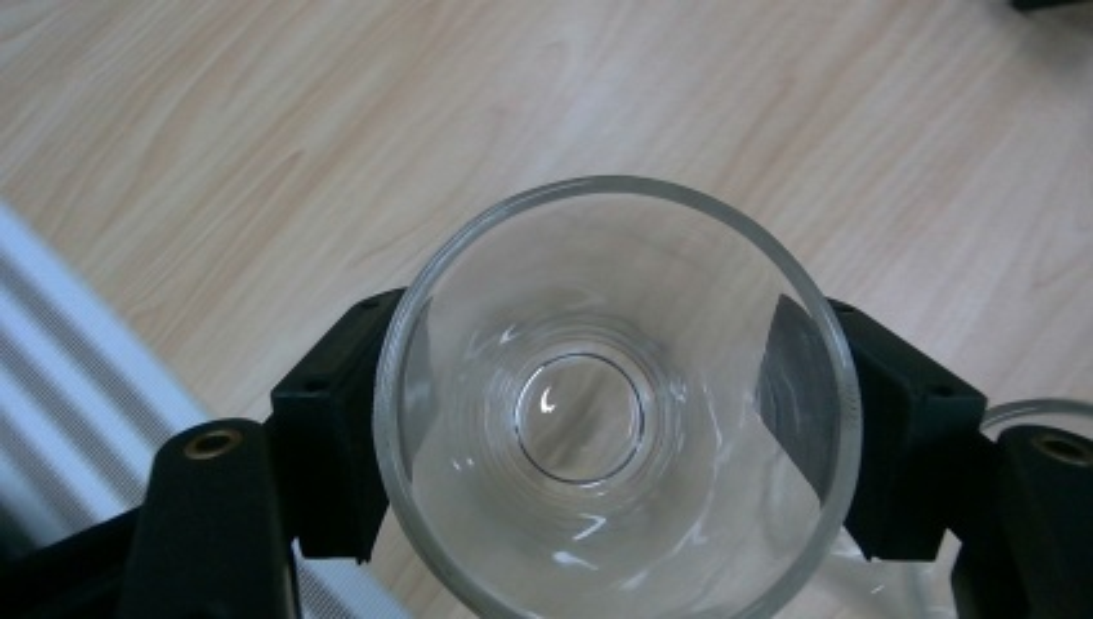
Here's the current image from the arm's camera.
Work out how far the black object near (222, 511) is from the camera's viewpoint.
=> That's 7.1 cm.
